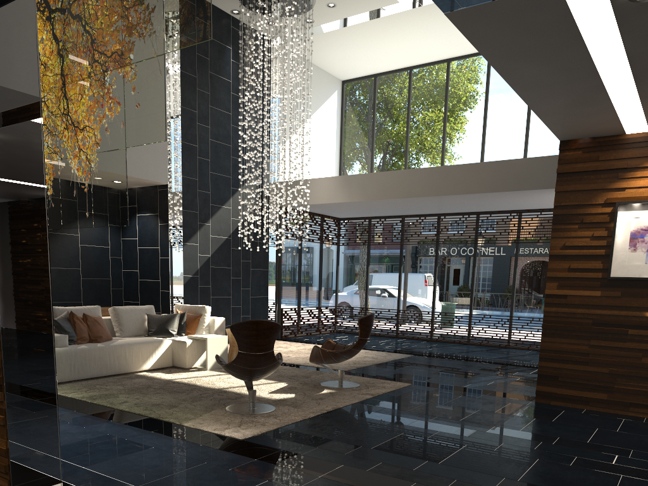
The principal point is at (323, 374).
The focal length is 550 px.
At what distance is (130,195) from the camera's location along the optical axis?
31.7ft

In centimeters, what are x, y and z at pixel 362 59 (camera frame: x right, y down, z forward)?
(83, -668, 1157)

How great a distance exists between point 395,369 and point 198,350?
2.92 m

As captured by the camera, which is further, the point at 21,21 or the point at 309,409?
the point at 309,409

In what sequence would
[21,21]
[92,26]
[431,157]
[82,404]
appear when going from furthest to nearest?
[431,157], [82,404], [92,26], [21,21]

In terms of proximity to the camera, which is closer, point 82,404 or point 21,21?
point 21,21

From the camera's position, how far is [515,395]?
650cm

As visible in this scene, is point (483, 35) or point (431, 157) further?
point (431, 157)

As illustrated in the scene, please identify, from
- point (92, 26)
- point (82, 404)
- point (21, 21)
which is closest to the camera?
point (21, 21)

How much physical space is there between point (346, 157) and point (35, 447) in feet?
37.8

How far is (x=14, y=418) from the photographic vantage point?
3.15 meters

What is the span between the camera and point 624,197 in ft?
17.8

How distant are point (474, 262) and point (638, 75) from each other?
7.78m

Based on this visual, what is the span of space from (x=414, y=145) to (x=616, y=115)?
7780 mm

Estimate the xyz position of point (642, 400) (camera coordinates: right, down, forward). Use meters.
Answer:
(3.25, 0.27, 5.57)

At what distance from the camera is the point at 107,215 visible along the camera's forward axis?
170 inches

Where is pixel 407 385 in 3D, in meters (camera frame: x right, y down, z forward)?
(1.07, 0.14, 6.95)

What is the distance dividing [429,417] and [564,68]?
10.0 ft

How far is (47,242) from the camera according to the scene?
319 cm

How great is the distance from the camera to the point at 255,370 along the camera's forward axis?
5140 mm

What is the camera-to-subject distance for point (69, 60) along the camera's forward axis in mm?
4341

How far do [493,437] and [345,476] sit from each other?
1.68 m

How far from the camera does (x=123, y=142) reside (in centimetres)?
410
